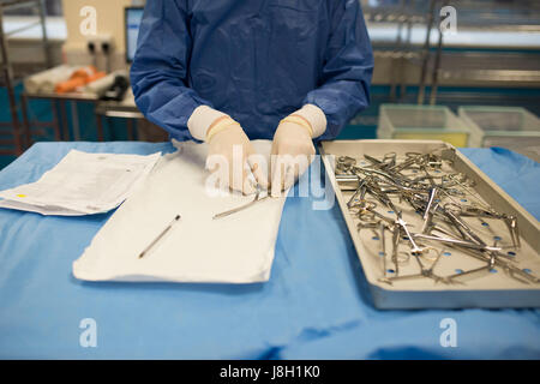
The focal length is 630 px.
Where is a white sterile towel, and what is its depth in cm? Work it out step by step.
Location: (189, 234)
Endpoints: (73, 263), (280, 215)
Span in pixels = √((280 − 73)² + (263 − 215)²) = 212 px
True span ≈ 41.0 cm
Depth = focal length × true span ÷ span in pixels = 630 × 41.0 ÷ 212 = 121.8 cm
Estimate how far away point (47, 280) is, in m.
1.14
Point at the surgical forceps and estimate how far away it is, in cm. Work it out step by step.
Location: (245, 205)
Endpoints: (213, 219), (268, 193)
Span in pixels = √((268 − 213)² + (219 − 193)²) = 61 px
True span ≈ 13.1 cm
Depth = focal length × true span ÷ span in pixels = 630 × 13.1 ÷ 61 = 135.3 cm
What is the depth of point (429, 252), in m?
1.20
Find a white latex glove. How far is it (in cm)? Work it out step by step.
Location: (289, 155)
Endpoints: (279, 195), (298, 125)
Span in pixels = √((298 − 279)² + (195 − 125)²) = 73 px
True span ≈ 16.7 cm
Depth = focal length × true span ÷ span in pixels = 630 × 16.7 ÷ 73 = 144.1 cm
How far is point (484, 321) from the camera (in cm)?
106.3
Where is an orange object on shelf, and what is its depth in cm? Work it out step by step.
Location: (79, 79)
Endpoints: (55, 90), (103, 72)
Span in pixels = √((103 − 55)² + (90 − 72)²) = 51 px
True span ≈ 23.1 cm
Depth = focal length × true span ÷ span in pixels = 630 × 23.1 ÷ 51 = 285.4 cm
